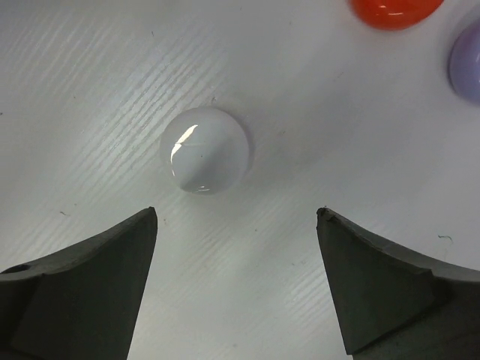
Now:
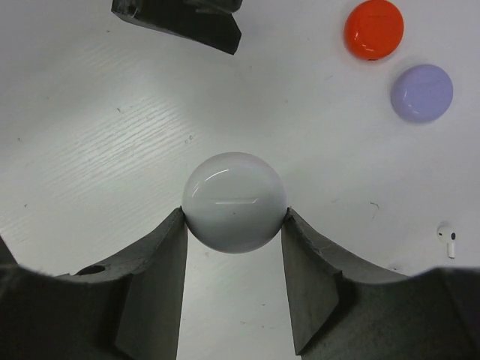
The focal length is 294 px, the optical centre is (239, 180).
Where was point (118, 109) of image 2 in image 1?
[60, 213]
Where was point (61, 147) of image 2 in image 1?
hidden
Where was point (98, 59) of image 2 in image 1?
[5, 158]
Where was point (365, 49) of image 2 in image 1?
[388, 14]
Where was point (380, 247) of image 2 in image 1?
hidden
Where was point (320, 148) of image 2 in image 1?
[345, 183]
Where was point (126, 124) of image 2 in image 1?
[77, 228]
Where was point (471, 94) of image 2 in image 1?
out of view
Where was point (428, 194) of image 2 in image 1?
out of view
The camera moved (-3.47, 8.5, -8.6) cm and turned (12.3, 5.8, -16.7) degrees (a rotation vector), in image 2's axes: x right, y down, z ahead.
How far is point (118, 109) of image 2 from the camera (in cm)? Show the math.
Same point in image 1: (60, 213)
Lens distortion: small
With the camera's turn undone = (60, 213) rotated by (-12.3, -5.8, 16.7) degrees = (-1, 219)
Parallax in x = -1 - 118 = -119 px
Pixels from centre = -1 - 239 = -240 px
Depth = (focal length * move right - pixels from centre * move ahead) / parallax = (294 * (-3.47) - (-240) * (-8.6)) / (-119) = (-1020.18 - 2064) / (-119) = -3084.18 / (-119) = 25.9 cm
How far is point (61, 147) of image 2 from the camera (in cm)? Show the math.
Same point in image 1: hidden, so can't triangulate
Estimated depth ~ 25.6 cm
